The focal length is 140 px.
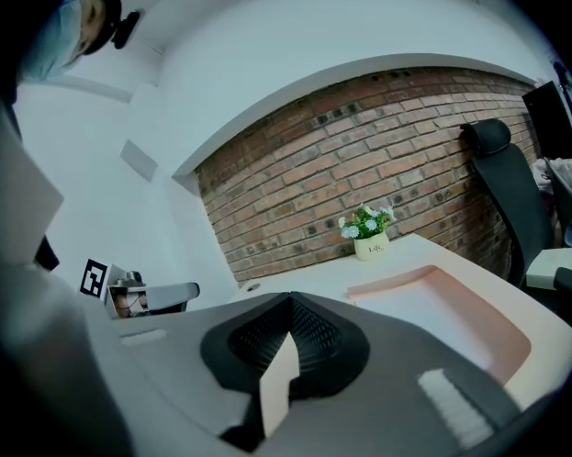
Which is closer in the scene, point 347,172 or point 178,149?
point 347,172

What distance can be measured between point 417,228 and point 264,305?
2.088 ft

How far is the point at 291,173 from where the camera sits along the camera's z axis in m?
0.546

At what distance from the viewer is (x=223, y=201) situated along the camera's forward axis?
67.2 cm

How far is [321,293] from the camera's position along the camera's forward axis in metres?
0.376

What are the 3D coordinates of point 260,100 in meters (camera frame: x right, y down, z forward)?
(-0.095, -0.453, 0.382)

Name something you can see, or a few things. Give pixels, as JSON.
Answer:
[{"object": "paper", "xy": [426, 300]}]

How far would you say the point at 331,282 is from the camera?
1.339 ft

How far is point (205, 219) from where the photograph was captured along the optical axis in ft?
2.319

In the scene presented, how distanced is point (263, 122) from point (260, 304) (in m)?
0.699

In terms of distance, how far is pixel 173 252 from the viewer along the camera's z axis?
508mm

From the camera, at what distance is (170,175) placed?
22.63 inches

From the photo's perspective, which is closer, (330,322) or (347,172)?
(330,322)

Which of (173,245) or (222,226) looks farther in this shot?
(222,226)

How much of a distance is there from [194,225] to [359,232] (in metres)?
0.737

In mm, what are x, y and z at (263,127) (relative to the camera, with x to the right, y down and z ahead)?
(-107, -457, 539)

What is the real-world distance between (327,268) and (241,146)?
0.665 m

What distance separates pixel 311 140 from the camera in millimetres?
495
